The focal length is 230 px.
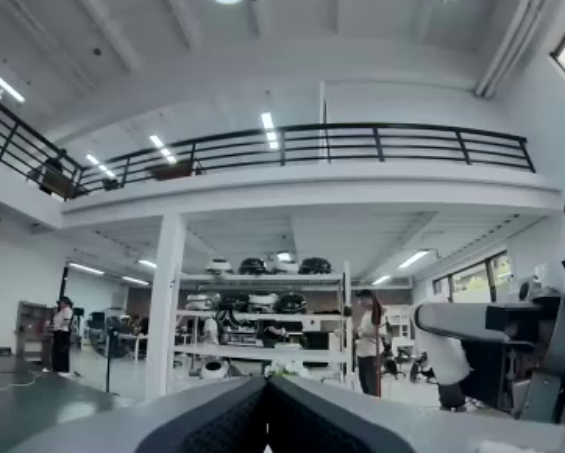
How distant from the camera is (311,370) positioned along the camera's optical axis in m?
2.813

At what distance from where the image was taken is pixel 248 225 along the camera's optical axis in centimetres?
389.7

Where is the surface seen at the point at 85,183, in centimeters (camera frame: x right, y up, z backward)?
(-376.5, 93.6, -371.7)

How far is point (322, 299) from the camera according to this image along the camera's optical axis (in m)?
6.662

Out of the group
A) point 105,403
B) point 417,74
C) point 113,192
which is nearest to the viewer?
point 105,403

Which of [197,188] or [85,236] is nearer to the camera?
[197,188]

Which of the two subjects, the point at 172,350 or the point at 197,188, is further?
the point at 197,188

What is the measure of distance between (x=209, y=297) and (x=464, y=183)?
340.0 cm

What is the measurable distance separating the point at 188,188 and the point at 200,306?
1484 millimetres

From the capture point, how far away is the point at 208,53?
14.277 ft

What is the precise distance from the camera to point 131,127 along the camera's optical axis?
605.5cm

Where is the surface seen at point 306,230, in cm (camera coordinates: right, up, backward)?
(38.6, -6.0, -375.4)

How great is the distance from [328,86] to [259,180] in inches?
98.46

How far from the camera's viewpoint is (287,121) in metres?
6.350

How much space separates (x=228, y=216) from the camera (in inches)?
114.70

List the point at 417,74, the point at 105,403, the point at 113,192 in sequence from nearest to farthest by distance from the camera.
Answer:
the point at 105,403, the point at 113,192, the point at 417,74

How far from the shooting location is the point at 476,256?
4433mm

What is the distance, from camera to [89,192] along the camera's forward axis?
12.198 ft

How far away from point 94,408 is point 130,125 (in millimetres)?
7027

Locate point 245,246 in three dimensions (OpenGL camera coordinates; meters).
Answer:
(-0.763, -0.401, -4.840)

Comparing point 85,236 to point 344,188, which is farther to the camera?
point 85,236

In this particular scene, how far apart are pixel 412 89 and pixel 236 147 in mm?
3234

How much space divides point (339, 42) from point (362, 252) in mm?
4161
